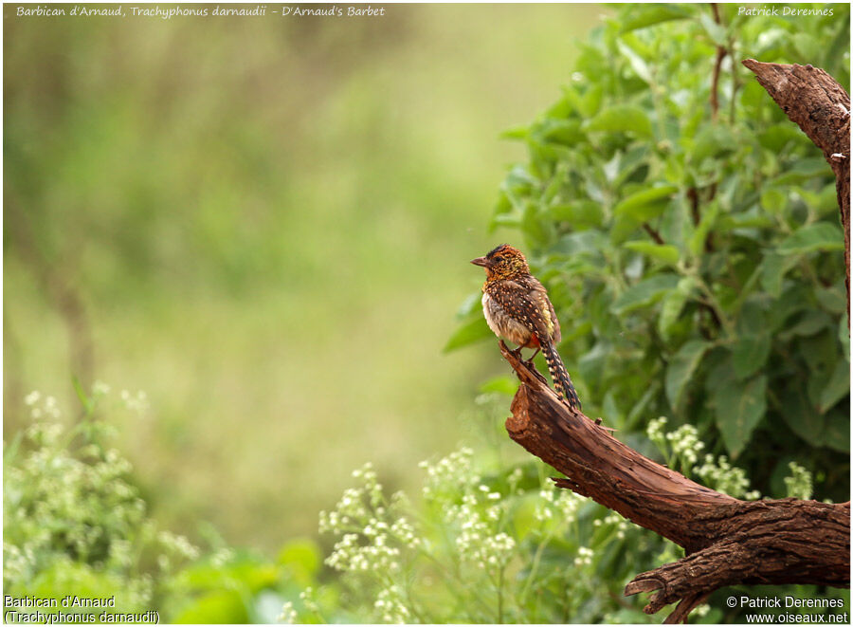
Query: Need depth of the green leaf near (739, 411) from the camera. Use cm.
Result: 131.7
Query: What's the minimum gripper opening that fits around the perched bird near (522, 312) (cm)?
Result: 5.1
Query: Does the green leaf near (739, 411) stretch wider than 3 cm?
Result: Yep.
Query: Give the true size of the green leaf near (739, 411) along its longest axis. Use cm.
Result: 7.8
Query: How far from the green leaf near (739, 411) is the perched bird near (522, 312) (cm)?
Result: 37.6
